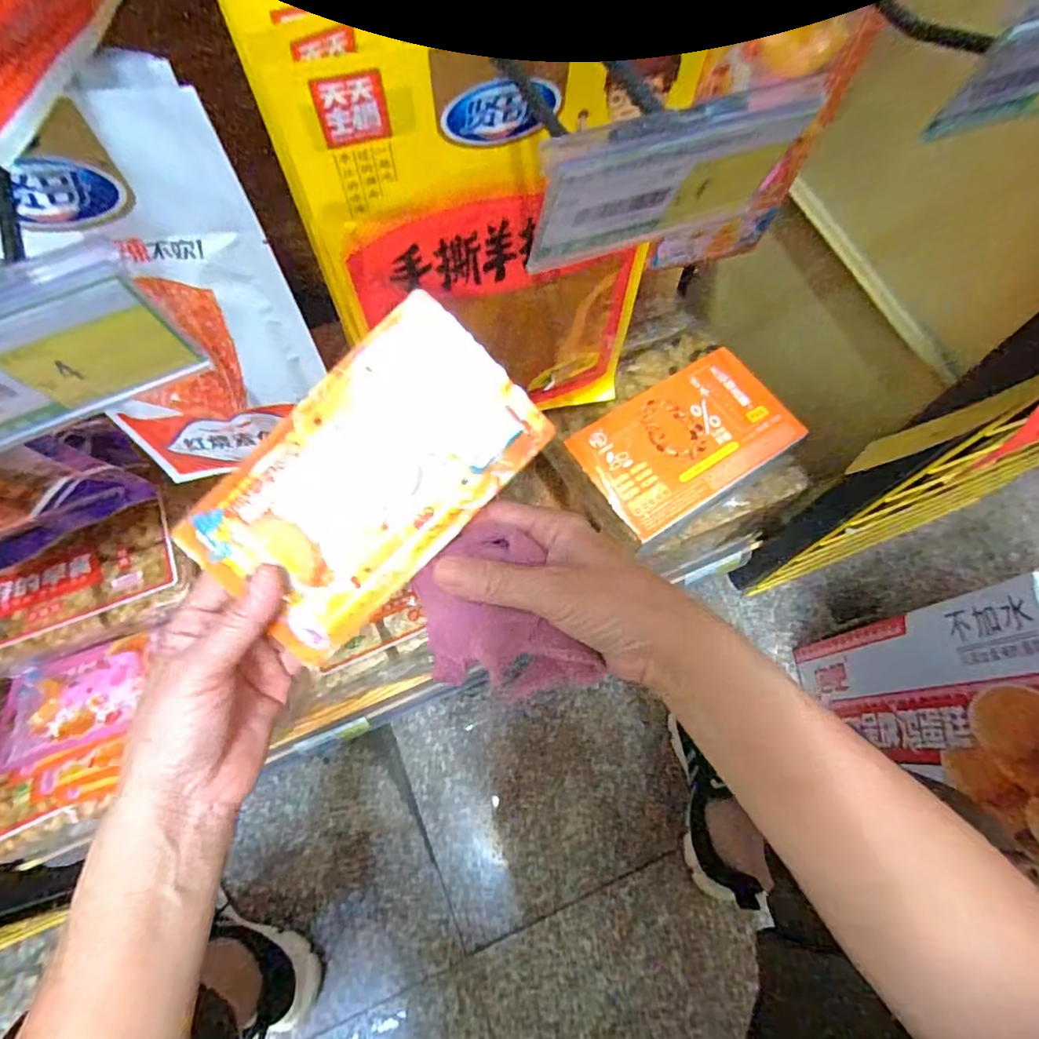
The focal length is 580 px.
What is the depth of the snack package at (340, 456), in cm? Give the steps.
Edge pixels: (233, 593), (482, 345)
Real span ≈ 17.4 cm
Apparent span = √((482 - 233)² + (593 - 345)²) = 351 px
Distance = focal length × real span / apparent span = 580 × 17.4 / 351 = 28.8 cm
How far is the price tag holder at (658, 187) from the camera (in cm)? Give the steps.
Edge pixels: (543, 178), (821, 108)
Real span ≈ 8.1 cm
Apparent span = √((821 - 543)² + (178 - 108)²) = 287 px
Distance = focal length × real span / apparent span = 580 × 8.1 / 287 = 16.4 cm
